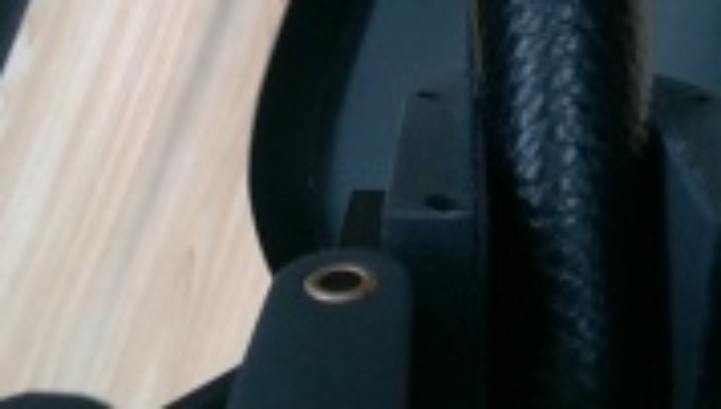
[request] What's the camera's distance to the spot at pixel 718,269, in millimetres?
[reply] ~76 mm
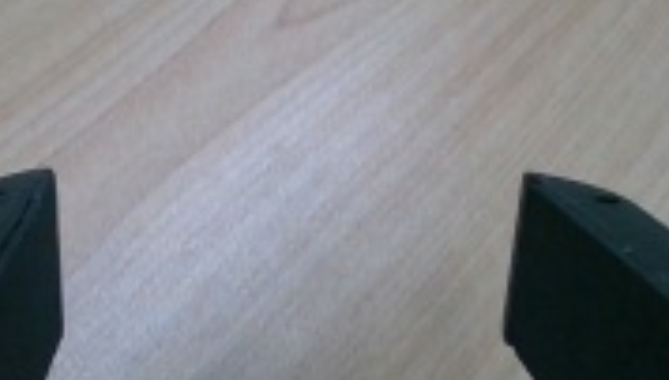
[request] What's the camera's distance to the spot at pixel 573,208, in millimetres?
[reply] ~93 mm
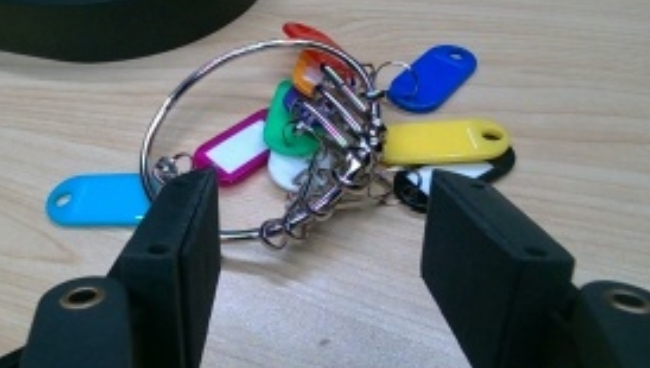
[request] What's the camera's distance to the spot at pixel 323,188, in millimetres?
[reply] ~160 mm
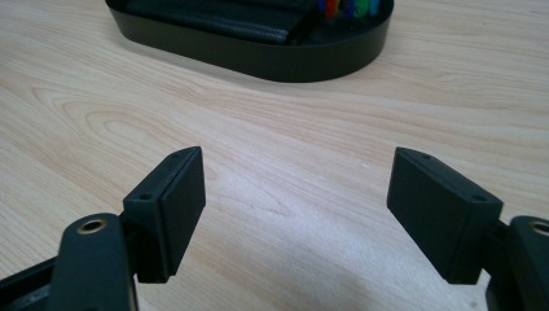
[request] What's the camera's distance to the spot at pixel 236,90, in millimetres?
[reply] ~217 mm
